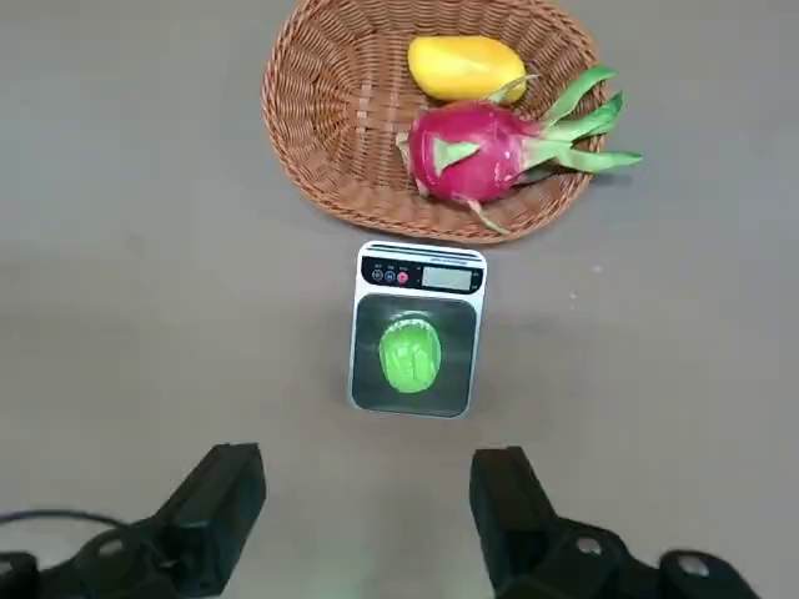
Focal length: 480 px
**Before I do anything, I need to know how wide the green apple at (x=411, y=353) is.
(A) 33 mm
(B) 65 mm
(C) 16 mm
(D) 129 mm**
(B)

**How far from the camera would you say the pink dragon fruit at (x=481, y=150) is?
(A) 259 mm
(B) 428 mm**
(B)

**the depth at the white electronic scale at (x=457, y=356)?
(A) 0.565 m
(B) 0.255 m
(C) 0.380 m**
(A)

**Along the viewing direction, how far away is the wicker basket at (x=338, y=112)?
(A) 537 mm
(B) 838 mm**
(A)

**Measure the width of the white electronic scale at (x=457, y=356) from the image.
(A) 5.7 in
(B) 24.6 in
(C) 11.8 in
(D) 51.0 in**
(A)

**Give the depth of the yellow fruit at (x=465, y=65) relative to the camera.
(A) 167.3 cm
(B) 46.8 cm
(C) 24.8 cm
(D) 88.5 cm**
(B)

